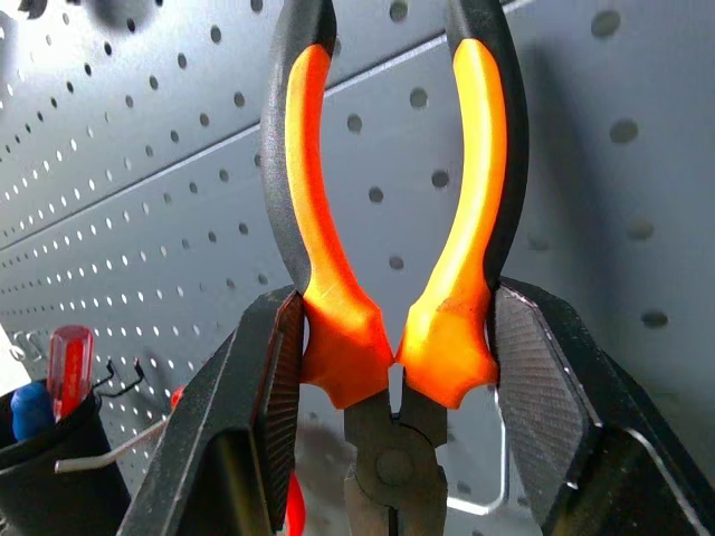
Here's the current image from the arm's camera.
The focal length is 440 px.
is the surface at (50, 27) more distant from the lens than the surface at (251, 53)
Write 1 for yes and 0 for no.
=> 1
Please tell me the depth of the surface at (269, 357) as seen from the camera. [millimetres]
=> 70
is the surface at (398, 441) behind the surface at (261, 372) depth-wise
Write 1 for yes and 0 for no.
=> 1
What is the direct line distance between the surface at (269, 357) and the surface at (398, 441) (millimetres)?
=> 36
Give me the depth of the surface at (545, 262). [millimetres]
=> 139
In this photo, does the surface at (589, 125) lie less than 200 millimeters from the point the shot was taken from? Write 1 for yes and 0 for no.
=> 1
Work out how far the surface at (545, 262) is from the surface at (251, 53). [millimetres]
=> 132
